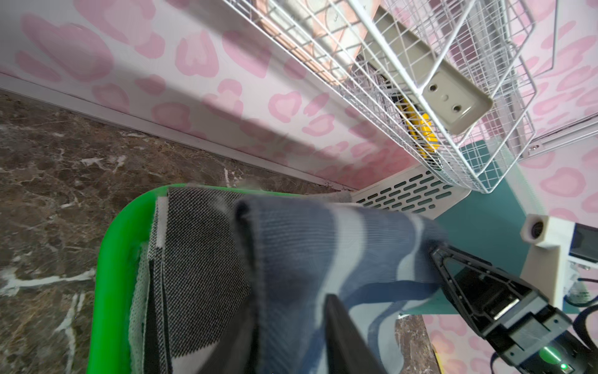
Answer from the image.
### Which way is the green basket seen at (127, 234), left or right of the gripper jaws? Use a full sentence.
Compared with the jaws, the green basket is off to the left.

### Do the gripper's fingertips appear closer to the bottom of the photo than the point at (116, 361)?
No.

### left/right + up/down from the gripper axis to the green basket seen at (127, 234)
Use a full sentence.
In gripper coordinates, pointing the fingers straight at the green basket seen at (127, 234) calls for a shift of 0.138 m left and 0.025 m down.

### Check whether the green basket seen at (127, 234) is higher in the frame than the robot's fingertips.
Yes.

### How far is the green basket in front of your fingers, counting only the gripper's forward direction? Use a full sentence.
To be level with the green basket, the gripper must still advance 0.077 m.

